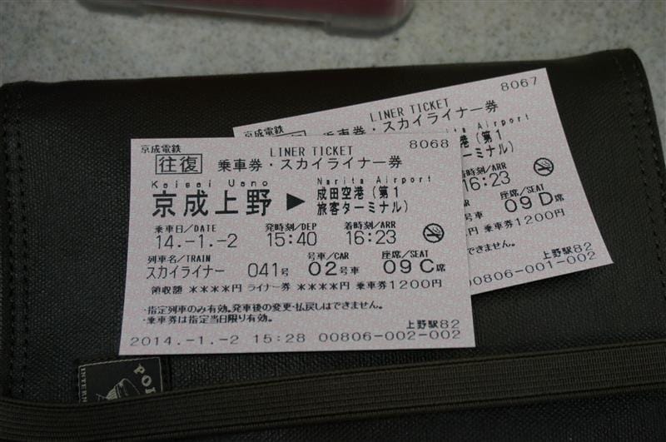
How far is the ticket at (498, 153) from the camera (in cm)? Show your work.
Endpoints: (234, 134), (548, 74)
Actual size: about 8.1 cm
Size in the image = sqrt((548 - 234)^2 + (134 - 74)^2) = 320 px
Focal length: about 910 px
Distance from the camera = focal length * actual size / size in the image = 910 * 8.1 / 320 = 23.0 cm
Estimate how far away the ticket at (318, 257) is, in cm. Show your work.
Endpoints: (127, 248), (466, 241)
Actual size: about 8.4 cm
Size in the image = sqrt((466 - 127)^2 + (248 - 241)^2) = 339 px
Distance from the camera = focal length * actual size / size in the image = 910 * 8.4 / 339 = 22.5 cm
